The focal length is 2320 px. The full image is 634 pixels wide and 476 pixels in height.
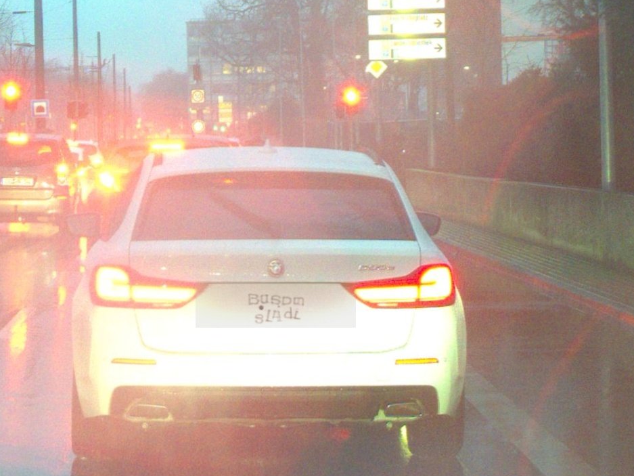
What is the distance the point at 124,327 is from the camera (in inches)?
393

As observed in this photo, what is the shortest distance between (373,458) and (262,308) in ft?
2.60

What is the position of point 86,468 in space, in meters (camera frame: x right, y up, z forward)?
(-0.98, -0.97, 9.87)

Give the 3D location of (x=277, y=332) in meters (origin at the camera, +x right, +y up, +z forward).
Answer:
(-0.17, -0.40, 9.98)

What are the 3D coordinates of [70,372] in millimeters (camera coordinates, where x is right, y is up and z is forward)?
(-1058, -573, 9918)

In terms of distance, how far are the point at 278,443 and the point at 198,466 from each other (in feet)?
1.17

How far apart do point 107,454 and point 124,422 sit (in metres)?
0.16

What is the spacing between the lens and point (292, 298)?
9964 millimetres

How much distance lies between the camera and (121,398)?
9.94 meters

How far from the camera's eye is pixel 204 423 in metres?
9.93

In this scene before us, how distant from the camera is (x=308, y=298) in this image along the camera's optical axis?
995 centimetres

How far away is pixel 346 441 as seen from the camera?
9987mm

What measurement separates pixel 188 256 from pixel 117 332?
1.47ft

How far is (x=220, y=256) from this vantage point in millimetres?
9980

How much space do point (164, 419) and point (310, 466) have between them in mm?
653

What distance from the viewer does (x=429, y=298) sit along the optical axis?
10.0 m

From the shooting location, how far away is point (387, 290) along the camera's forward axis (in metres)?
10.0

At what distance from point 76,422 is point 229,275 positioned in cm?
90
